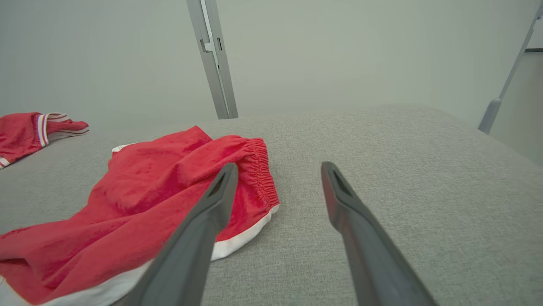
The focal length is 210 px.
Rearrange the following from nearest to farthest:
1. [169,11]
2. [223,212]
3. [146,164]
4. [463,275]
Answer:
[223,212]
[463,275]
[146,164]
[169,11]

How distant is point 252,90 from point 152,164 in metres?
0.52

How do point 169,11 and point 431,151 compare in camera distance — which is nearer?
point 431,151

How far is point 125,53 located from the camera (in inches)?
25.41

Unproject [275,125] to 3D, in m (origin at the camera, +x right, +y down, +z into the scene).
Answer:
(0.007, -0.052, 0.401)

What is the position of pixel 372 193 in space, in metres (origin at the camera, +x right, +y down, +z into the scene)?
(0.112, 0.046, 0.234)

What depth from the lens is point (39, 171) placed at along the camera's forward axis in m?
0.34

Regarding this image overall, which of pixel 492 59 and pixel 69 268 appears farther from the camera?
pixel 492 59

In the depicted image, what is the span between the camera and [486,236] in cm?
18.1

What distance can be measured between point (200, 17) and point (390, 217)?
685 millimetres

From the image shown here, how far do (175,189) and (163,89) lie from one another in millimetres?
626

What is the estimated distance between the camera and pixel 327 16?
59.7 cm

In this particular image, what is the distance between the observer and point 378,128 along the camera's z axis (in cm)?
35.5

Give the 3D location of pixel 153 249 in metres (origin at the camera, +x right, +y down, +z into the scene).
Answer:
(-0.099, 0.081, 0.170)

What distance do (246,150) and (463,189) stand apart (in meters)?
0.24

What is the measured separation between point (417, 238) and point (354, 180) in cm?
8.5

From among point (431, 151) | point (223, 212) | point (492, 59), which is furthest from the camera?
point (492, 59)

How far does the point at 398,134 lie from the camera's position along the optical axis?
0.34 meters

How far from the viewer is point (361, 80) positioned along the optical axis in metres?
0.70

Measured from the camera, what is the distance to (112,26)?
0.60m

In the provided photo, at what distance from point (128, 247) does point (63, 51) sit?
830 millimetres

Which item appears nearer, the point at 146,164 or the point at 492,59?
the point at 146,164

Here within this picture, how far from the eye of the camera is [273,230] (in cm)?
20.6
